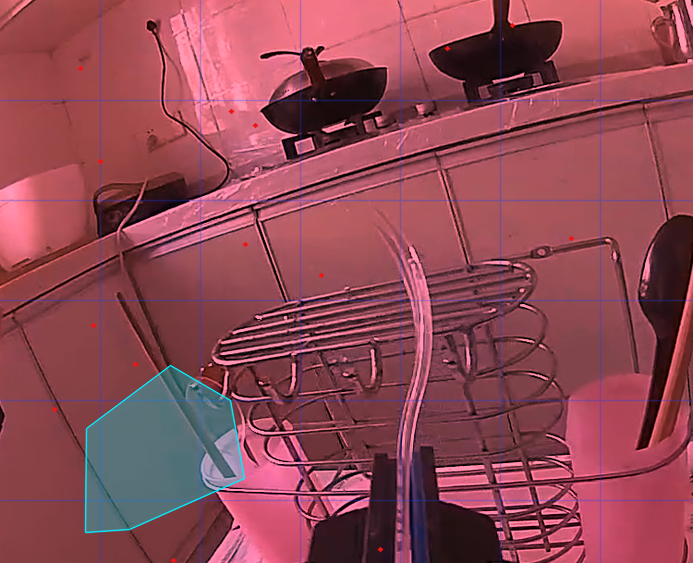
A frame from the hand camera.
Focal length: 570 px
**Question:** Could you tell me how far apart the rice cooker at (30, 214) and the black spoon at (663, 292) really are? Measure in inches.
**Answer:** 58.5 inches

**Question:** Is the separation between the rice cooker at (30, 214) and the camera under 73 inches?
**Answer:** yes

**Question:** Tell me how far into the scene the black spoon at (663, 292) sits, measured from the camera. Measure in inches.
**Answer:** 8.5 inches

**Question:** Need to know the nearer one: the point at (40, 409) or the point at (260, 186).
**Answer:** the point at (40, 409)

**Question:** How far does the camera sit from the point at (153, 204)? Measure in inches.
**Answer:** 58.5 inches

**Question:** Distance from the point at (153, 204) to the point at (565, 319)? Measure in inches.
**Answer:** 42.8 inches

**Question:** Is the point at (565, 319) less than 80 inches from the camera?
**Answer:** yes

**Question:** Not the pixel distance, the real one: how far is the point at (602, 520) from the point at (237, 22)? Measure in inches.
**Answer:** 67.8 inches

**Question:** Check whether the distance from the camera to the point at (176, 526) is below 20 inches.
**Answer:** no

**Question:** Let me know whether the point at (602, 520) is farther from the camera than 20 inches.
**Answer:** no

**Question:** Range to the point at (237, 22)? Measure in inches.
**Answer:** 63.4 inches

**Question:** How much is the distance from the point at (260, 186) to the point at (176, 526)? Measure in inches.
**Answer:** 32.1 inches

